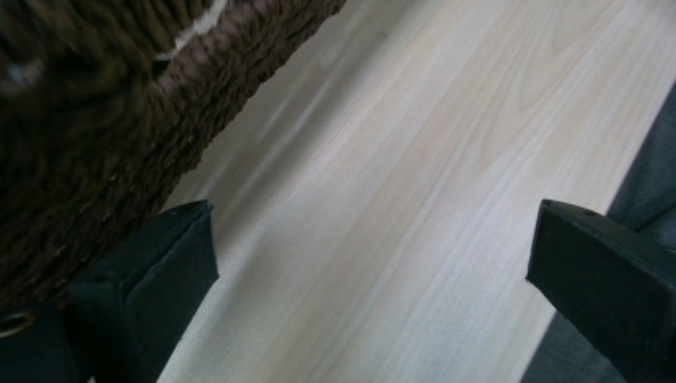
The surface at (530,315) is at a depth of 17.1 centimetres.
Judging by eye, the surface at (632,315) is 6.5 centimetres from the camera.
Between the surface at (362,342) and the surface at (469,213), the distance is 8.0 centimetres.
Going straight from the surface at (128,75) to the surface at (238,214) covers 9.6 centimetres.
In the comparison between the surface at (469,213) and the surface at (128,75), the closer to the camera is the surface at (128,75).
The distance between the camera and the surface at (362,342) comes out to 15.4 centimetres.
The Euclidean distance from the surface at (530,315) to the surface at (632,315) measures 11.9 centimetres.
The distance between the camera and the surface at (276,214) comes out to 15.5 centimetres.
